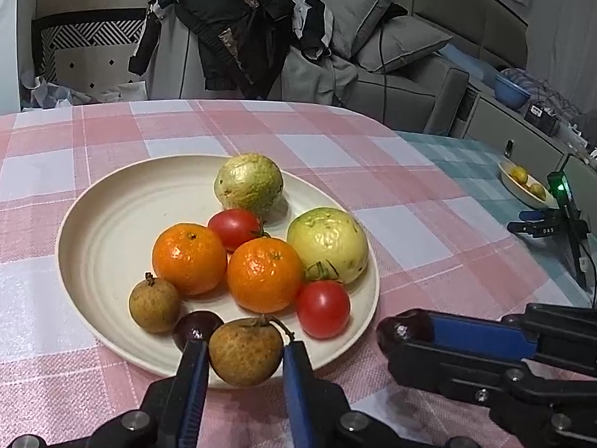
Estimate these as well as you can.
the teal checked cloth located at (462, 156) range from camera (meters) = 0.833
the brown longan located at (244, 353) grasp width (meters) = 0.024
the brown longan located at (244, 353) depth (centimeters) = 11.1
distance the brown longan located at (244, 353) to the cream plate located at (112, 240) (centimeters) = 14.8
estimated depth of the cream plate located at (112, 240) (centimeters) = 22.5
